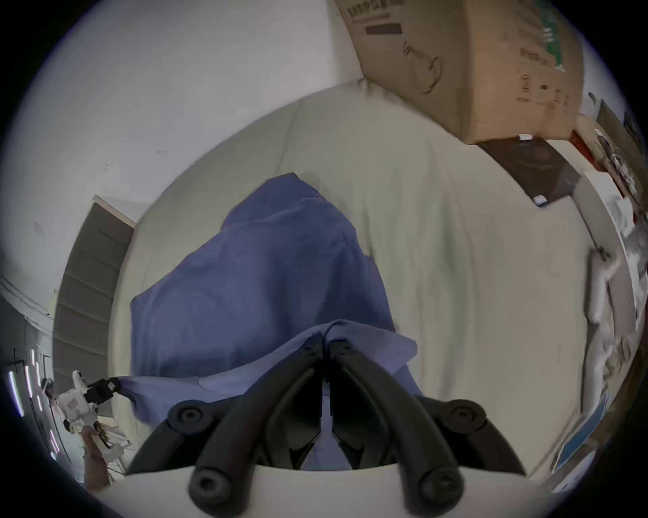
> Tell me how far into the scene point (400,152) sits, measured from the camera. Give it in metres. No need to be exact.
About 0.28 metres.
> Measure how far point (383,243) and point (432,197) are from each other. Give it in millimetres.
That's roughly 99 millimetres.
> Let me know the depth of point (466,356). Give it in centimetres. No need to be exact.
Estimated at 14 centimetres.
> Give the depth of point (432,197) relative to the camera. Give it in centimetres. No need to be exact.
Maybe 22 centimetres.
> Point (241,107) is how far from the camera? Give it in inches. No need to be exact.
Roughly 22 inches.
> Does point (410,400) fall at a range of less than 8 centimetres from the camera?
Yes
